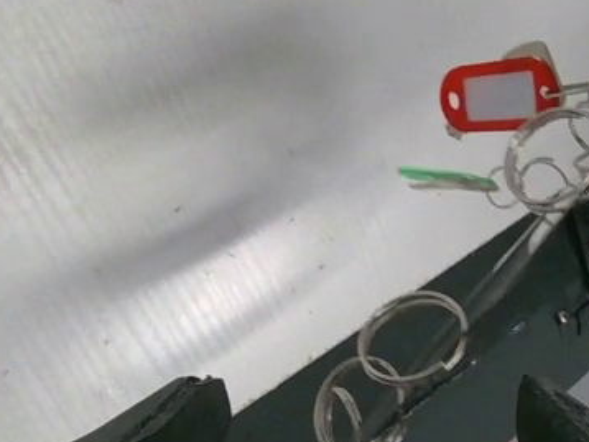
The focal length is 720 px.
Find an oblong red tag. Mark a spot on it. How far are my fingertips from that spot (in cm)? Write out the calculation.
Where the fingertips would meet: pixel (364, 390), depth ~ 14.9 cm
Oblong red tag: pixel (494, 91), depth ~ 23.2 cm
Forward = object depth - fingertip depth = 23.2 - 14.9 = 8.3 cm
Right of the fingertips ~ 4.1 cm
Down from the fingertips ~ -8.7 cm
Straight-line distance = sqrt(forward**2 + right**2 + down**2) = sqrt(8.3**2 + 4.1**2 + (-8.7)**2) = 12.7 cm
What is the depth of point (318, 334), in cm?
36.8
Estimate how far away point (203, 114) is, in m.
0.32
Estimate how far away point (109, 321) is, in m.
0.31
